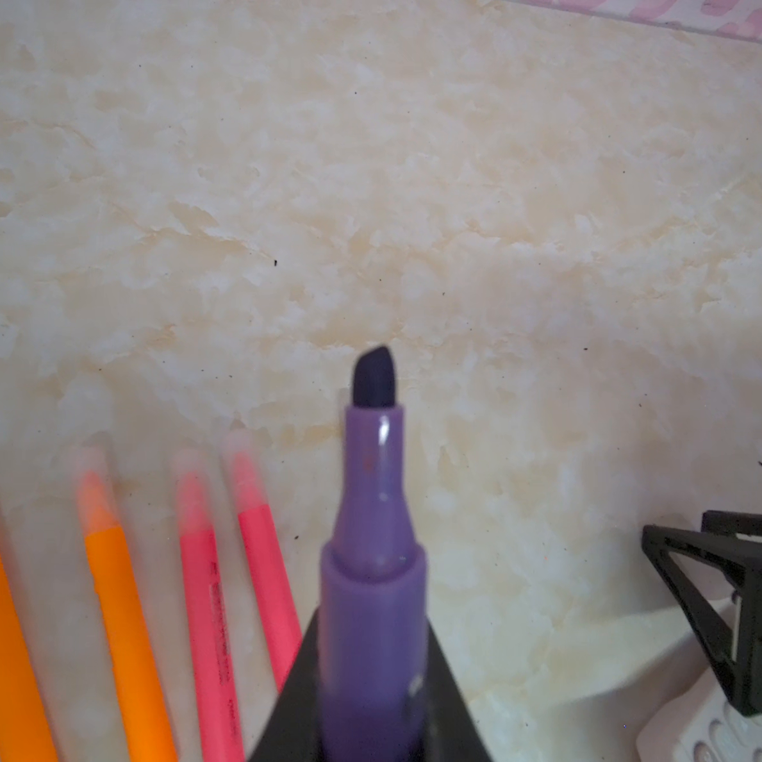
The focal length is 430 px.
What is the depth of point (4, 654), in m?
0.165
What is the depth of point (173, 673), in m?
0.182
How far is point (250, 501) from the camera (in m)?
0.206
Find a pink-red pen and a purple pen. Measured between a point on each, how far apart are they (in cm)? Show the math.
Pink-red pen: pixel (273, 596), depth ≈ 18.9 cm
Purple pen: pixel (350, 639), depth ≈ 5.8 cm
Difference in the image plane ≈ 6.7 cm
Depth difference = 18.9 - 5.8 = 13.1 cm
Total distance = √(difference in the image plane² + depth difference²) = √(6.7² + 13.1²) = 14.7 cm
